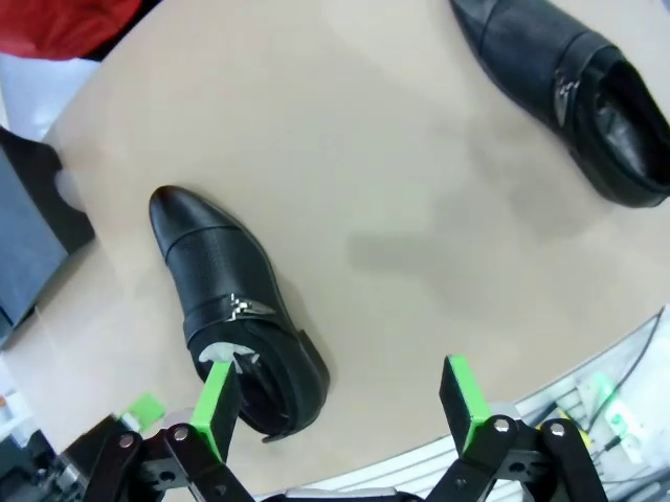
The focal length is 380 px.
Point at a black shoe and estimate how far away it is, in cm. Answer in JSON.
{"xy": [238, 321], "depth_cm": 30.2}
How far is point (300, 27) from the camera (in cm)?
32.7
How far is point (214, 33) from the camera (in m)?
0.346
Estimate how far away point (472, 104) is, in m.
0.307
